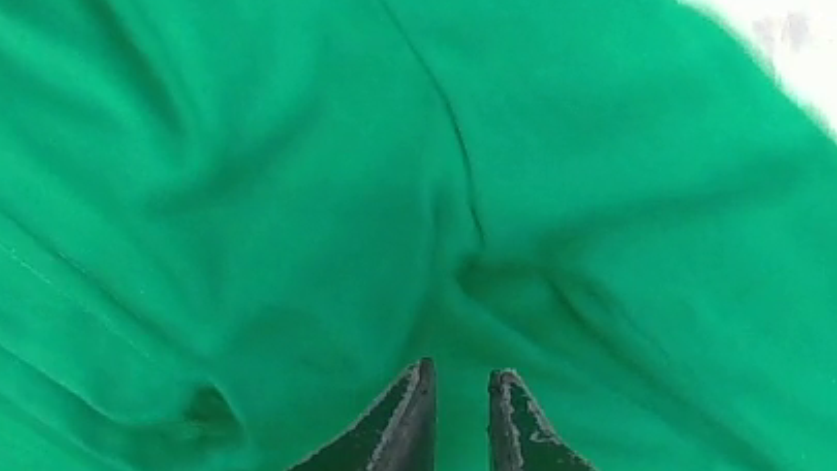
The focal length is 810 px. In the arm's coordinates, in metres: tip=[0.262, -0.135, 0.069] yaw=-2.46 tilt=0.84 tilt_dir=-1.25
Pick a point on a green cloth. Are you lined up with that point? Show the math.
Green cloth: at (251, 100)
Where the gripper would land, going straight down: (394, 340)
Error right in the picture: about -0.033 m
Error up in the picture: about 0.054 m
Picture right, in the arm's axes = (cos(yaw), sin(yaw)) = (cos(-2.46), sin(-2.46)) = (-0.777, -0.630)
Picture up, in the arm's axes = (-sin(yaw), cos(yaw)) = (0.630, -0.777)
Move = error right * picture right + error up * picture up = -0.033 * (-0.777, -0.630) + 0.054 * (0.630, -0.777) = (0.060, -0.021) m
New position = tip + move = (0.262, -0.135) + (0.060, -0.021) = (0.322, -0.156) m
Distance to move = sqrt(0.060^2 + (-0.021)^2) = 0.064 m
Lined up (within 0.02 m)? 0.064 >= 0.02, so no
